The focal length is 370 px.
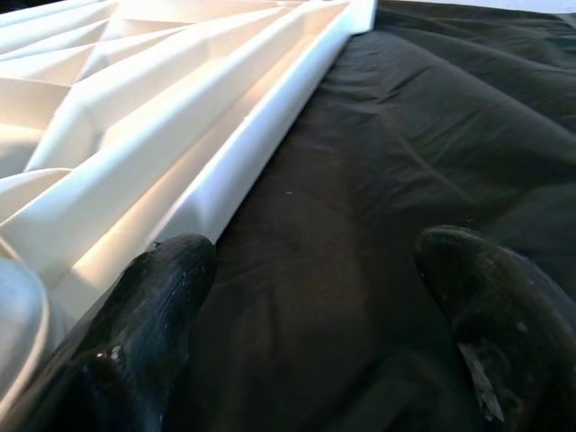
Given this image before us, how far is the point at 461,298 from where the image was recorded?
0.079 meters

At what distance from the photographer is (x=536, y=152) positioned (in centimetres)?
13.9

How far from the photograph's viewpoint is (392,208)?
14.1cm

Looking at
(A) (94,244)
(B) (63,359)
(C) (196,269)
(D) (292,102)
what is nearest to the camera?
(B) (63,359)

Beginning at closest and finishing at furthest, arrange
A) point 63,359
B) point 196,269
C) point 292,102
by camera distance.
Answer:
point 63,359 → point 196,269 → point 292,102

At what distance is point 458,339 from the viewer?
0.081m

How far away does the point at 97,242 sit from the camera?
0.400ft

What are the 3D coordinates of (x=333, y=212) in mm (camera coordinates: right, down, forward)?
(18, 0, 147)

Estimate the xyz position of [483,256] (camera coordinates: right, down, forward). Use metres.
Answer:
(0.040, 0.009, 0.073)

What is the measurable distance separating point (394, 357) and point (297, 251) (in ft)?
0.162

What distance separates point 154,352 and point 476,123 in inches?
6.38

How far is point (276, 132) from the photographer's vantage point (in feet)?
0.559

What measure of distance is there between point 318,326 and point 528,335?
0.188 feet

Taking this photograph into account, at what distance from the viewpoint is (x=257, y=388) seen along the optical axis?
9.4 cm

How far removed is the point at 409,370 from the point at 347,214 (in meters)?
0.066

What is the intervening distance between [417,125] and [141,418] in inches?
6.59

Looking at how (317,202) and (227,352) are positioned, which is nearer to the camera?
(227,352)

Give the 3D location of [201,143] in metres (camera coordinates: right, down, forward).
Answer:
(-0.040, -0.032, 0.168)

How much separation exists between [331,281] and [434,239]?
3.9cm

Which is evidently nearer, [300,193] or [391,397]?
[391,397]

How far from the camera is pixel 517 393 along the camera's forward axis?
6.4 cm

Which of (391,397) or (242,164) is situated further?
(242,164)

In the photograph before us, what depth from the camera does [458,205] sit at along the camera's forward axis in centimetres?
13.4
